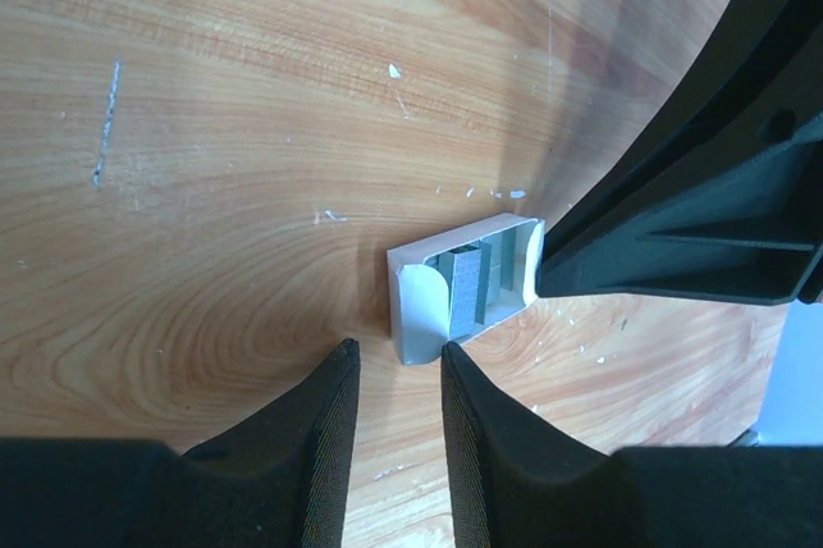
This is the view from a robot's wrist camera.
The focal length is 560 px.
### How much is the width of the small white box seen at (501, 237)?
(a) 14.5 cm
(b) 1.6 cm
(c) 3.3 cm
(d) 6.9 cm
(c) 3.3 cm

